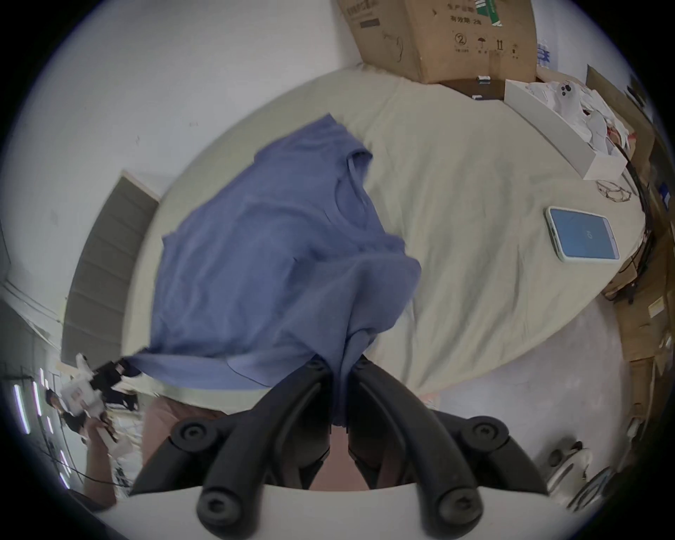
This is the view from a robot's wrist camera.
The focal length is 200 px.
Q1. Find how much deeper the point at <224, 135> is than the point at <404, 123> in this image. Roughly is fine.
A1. 46 centimeters

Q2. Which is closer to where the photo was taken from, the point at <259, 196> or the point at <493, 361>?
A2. the point at <493, 361>

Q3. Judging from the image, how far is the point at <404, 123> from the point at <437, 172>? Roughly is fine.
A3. 16 centimeters

